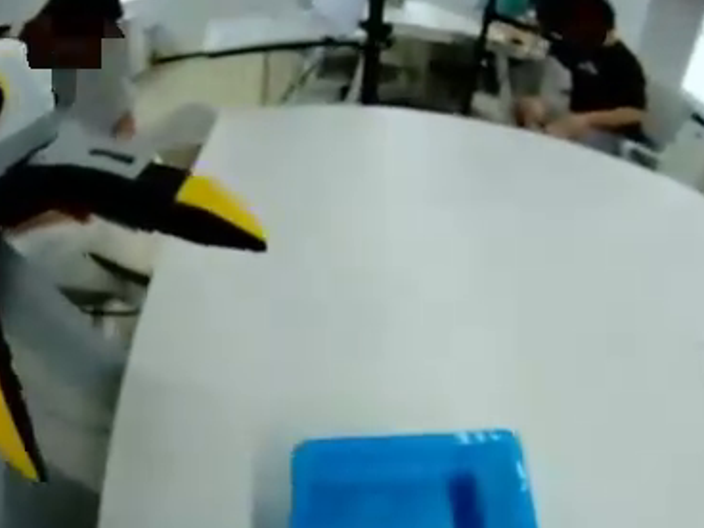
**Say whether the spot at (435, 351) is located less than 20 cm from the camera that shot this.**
No

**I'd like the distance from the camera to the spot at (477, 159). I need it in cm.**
54.8 cm

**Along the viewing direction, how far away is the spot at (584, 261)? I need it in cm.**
41.3 cm

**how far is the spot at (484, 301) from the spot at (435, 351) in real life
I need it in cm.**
7.8 cm

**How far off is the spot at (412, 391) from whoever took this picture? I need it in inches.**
10.6 in

